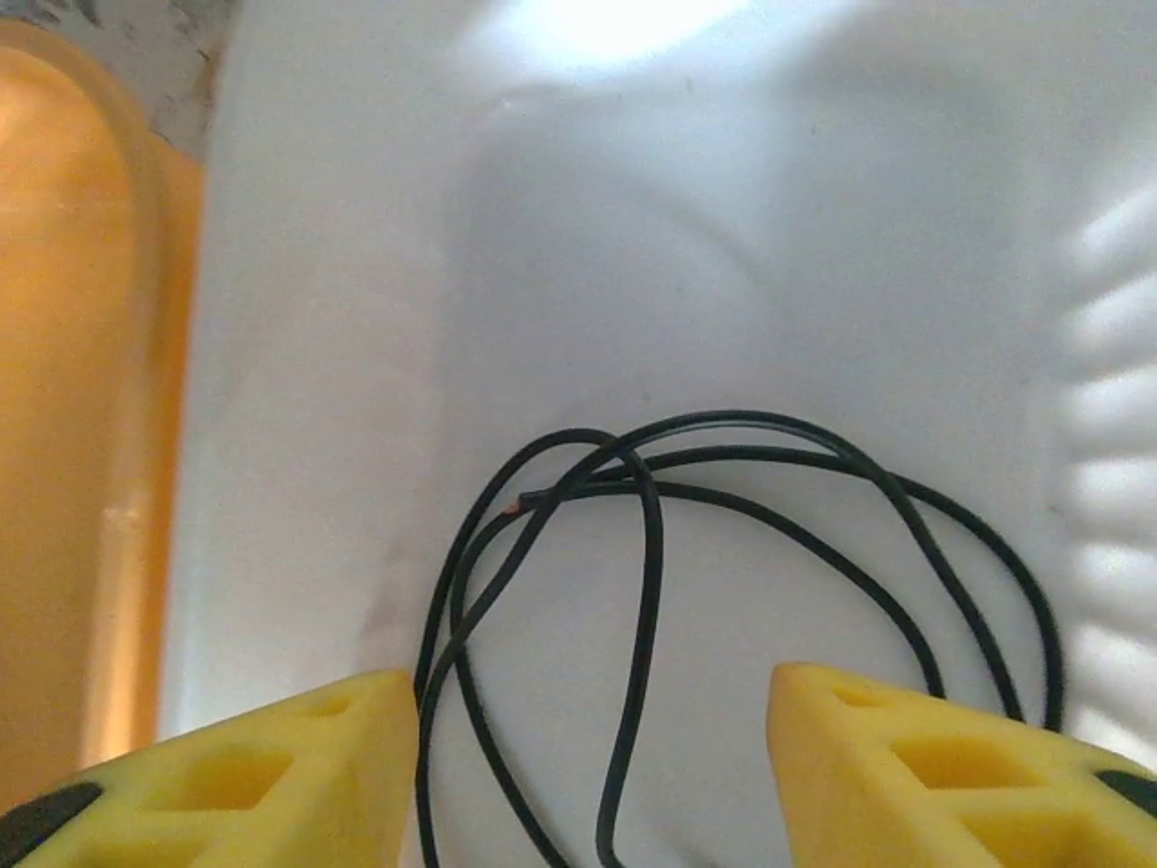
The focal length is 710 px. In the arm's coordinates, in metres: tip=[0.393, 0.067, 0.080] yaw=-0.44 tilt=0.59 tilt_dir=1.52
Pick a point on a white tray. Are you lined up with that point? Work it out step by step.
White tray: at (499, 225)
Spot straight below the gripper: (663, 623)
Gap right in the picture ≈ -0.036 m
Gap up in the picture ≈ 0.093 m
Picture right, in the arm's axes = (cos(yaw), sin(yaw)) = (cos(-0.44), sin(-0.44)) = (0.905, -0.426)
Picture up, in the arm's axes = (-sin(yaw), cos(yaw)) = (0.426, 0.905)
Move = gap right × picture right + gap up × picture up = -0.036 × (0.905, -0.426) + 0.093 × (0.426, 0.905) = (0.007, 0.100) m
New position = tip + move = (0.393, 0.067) + (0.007, 0.100) = (0.400, 0.167) m
Length of the move = √(0.007² + 0.100²) = 0.100 m
Lined up (within 0.02 m)? 0.100 ≥ 0.02, so no
